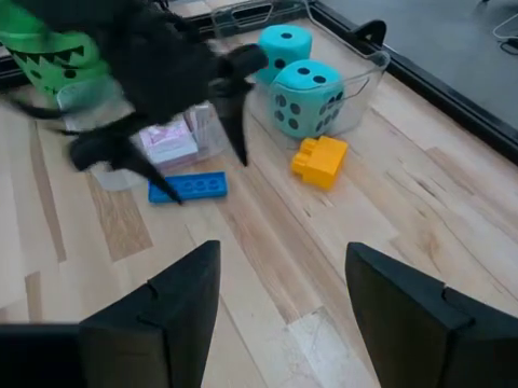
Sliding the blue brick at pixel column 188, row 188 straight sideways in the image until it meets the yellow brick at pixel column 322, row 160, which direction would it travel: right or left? Right
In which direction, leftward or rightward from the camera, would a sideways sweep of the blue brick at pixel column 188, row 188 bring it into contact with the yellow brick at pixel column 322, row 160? Rightward
